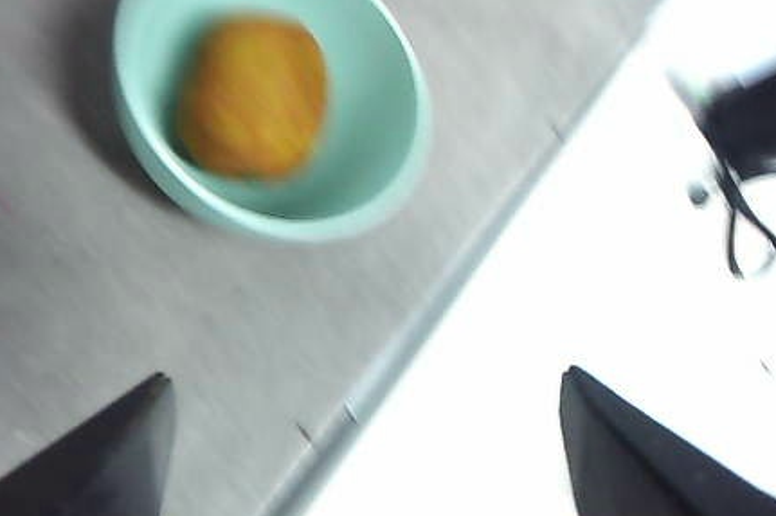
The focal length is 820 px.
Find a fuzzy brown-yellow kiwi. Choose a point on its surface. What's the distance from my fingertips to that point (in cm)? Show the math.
Where the fingertips would meet: at (376, 393), depth ≈ 12.3 cm
Fuzzy brown-yellow kiwi: at (254, 97), depth ≈ 30.3 cm
Forward = object depth − fingertip depth = 30.3 − 12.3 = 18.0 cm
Right of the fingertips ≈ -4.4 cm
Down from the fingertips ≈ -6.6 cm
Distance = √(forward² + right² + down²) = √(18.0² + (-4.4)² + (-6.6)²) = 19.7 cm
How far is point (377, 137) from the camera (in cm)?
34.2
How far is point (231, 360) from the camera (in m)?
0.31
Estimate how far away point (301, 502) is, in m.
0.31
